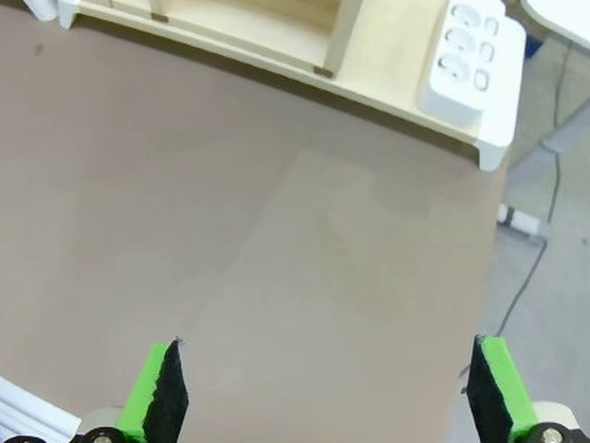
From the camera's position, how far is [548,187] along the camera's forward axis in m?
1.64

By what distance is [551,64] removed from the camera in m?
1.81

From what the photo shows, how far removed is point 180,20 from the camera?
528mm

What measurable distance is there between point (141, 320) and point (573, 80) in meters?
1.91

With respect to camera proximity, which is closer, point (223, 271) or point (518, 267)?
point (223, 271)

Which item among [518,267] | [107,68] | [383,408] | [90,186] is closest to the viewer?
[383,408]

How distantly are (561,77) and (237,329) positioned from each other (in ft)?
5.95

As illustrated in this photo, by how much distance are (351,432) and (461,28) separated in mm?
446

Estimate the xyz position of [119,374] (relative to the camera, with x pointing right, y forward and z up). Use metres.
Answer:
(-0.171, 0.476, -0.148)

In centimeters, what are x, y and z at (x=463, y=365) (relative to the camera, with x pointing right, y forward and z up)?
(17.4, 51.4, -15.1)

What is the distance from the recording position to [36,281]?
0.49 metres

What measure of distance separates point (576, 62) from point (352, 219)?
1782 millimetres

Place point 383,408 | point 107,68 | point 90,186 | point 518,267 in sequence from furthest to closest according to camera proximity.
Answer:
1. point 518,267
2. point 107,68
3. point 90,186
4. point 383,408

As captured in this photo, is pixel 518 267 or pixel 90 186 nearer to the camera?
pixel 90 186

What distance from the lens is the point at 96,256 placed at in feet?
1.67

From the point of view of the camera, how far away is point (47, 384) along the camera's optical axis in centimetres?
46.3

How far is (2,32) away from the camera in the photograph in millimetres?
578

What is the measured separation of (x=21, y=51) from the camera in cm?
57.3

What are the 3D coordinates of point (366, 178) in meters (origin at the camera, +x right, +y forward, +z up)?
(0.077, 0.568, 0.047)

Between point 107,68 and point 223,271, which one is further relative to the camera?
point 107,68

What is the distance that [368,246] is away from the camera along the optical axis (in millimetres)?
544

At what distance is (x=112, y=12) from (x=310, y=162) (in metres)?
0.29

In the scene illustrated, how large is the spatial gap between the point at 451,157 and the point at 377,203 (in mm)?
112
